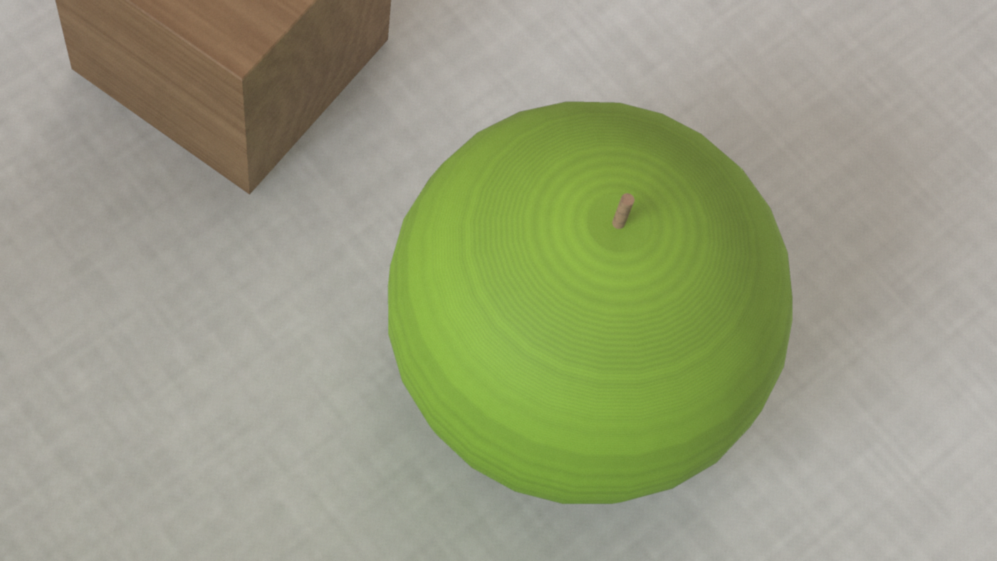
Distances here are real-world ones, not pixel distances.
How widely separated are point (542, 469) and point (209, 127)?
11.5 cm

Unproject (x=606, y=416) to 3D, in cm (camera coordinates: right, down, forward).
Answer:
(2.0, 2.6, 33.5)

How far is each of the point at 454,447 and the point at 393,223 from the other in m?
0.076

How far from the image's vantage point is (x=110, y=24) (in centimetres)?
38.7

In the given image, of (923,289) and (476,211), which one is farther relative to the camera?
(923,289)

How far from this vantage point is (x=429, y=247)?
347mm

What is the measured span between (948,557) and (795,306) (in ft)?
0.221

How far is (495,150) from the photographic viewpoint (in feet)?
1.150

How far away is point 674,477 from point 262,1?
0.432 feet

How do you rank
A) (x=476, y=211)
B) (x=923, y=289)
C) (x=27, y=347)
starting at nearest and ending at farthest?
(x=476, y=211), (x=27, y=347), (x=923, y=289)

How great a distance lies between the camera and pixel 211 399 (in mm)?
395

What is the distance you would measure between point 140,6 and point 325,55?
4.8 cm

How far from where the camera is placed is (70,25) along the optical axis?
402 mm

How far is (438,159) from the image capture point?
1.393ft

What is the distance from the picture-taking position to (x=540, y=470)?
34.7 cm

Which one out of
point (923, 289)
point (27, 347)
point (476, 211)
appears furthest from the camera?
point (923, 289)

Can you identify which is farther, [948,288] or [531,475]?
[948,288]

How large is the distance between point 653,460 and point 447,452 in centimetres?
6.6

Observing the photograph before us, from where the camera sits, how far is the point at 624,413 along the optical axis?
335mm

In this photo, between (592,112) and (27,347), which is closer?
(592,112)

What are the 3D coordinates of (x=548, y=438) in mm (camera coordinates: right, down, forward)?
(10, 30, 339)

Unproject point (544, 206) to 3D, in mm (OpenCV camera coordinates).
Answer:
(9, -14, 337)

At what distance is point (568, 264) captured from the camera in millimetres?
332
